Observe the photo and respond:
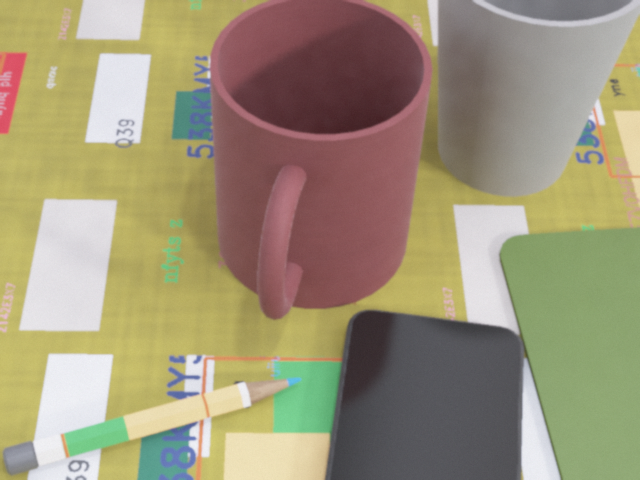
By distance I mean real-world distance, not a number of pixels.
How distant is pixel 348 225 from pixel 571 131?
12.0 cm

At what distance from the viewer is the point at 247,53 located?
0.453 meters

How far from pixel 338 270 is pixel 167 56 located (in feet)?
0.593

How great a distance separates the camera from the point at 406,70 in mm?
449

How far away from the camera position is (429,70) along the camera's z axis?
0.422m

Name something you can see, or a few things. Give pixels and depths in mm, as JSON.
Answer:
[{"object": "mug", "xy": [330, 175], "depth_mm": 410}]

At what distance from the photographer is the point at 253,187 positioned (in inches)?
16.76

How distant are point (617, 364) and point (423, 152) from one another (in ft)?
0.462

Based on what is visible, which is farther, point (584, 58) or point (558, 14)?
point (558, 14)

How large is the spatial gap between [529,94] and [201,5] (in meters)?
0.216

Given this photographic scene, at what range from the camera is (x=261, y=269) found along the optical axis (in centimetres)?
40.0

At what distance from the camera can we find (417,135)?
1.396ft

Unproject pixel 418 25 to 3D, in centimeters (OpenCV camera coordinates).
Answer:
(5.2, -11.4, 59.6)

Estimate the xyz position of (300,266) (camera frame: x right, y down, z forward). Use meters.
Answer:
(-0.008, 0.011, 0.450)

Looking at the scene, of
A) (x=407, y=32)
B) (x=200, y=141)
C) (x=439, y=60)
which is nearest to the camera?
(x=407, y=32)

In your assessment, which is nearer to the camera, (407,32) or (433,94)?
(407,32)

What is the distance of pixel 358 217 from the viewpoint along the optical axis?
43.2 cm

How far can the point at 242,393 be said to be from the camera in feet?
1.414
